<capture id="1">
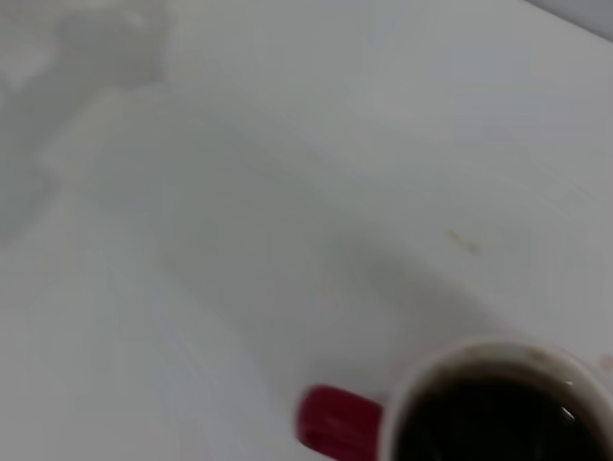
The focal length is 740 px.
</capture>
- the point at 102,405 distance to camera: 35cm.
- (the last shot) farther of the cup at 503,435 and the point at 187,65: The point at 187,65.
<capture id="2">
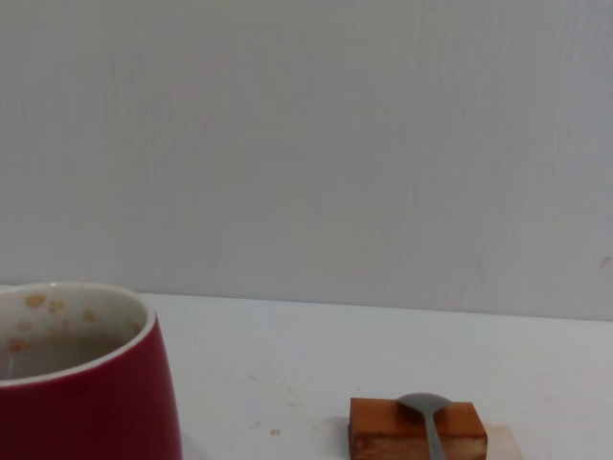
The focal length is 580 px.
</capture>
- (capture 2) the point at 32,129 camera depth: 42cm.
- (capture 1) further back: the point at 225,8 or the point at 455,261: The point at 225,8.
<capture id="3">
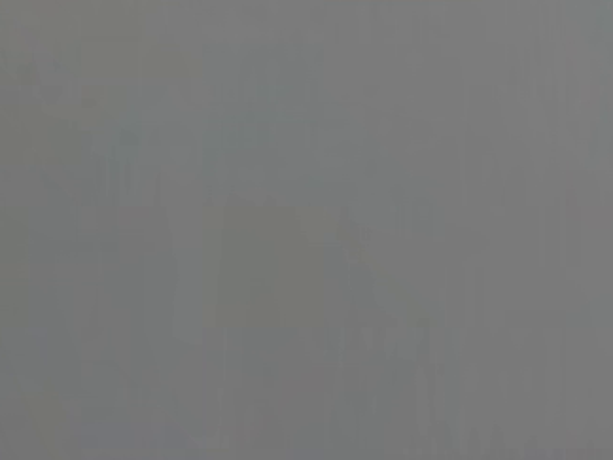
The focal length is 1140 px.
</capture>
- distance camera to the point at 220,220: 36cm.
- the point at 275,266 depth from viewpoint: 35cm.
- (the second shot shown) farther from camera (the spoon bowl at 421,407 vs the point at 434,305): The point at 434,305.
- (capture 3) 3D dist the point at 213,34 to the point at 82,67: 5cm.
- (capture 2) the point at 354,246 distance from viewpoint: 43cm.
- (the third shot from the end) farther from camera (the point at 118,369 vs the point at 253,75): The point at 253,75.
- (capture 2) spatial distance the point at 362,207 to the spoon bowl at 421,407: 17cm.
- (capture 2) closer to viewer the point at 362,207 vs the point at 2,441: The point at 2,441.
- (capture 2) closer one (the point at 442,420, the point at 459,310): The point at 442,420.
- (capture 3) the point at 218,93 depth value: 36cm.
